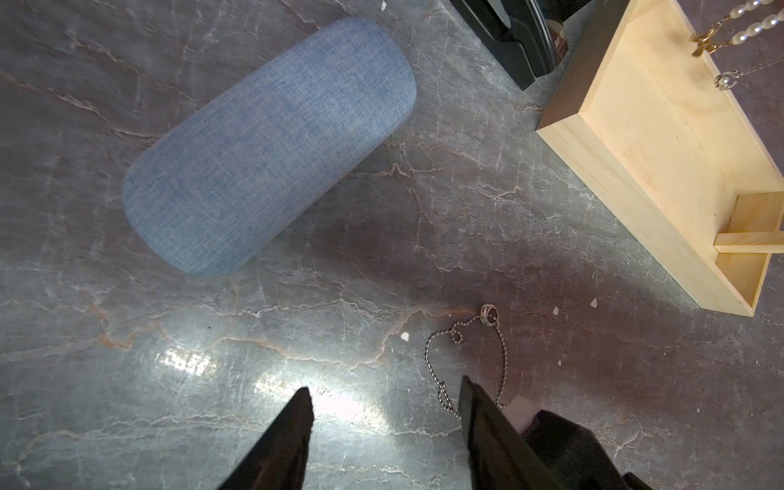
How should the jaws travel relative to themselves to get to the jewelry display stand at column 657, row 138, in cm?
Right by 27.7 centimetres, up by 5.0 centimetres, forward by 23.5 centimetres.
